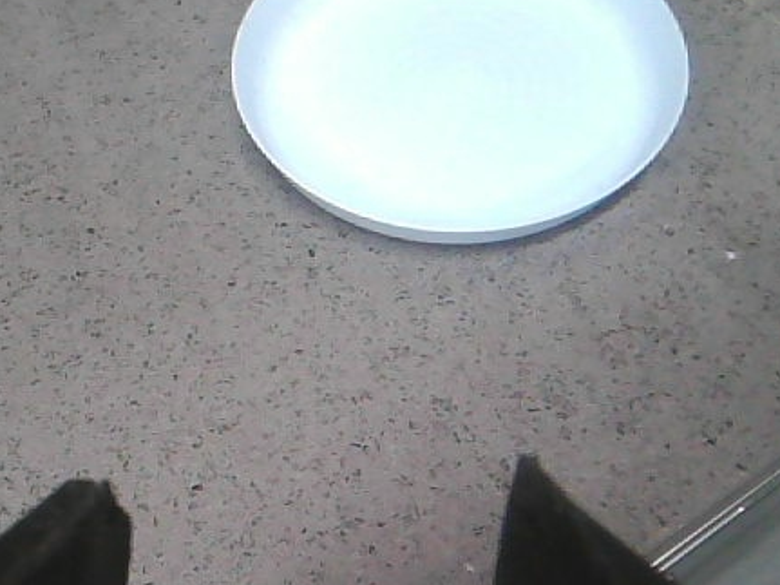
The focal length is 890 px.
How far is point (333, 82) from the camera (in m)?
0.381
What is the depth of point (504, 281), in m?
0.329
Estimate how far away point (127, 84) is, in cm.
39.6
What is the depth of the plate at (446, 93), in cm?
35.2
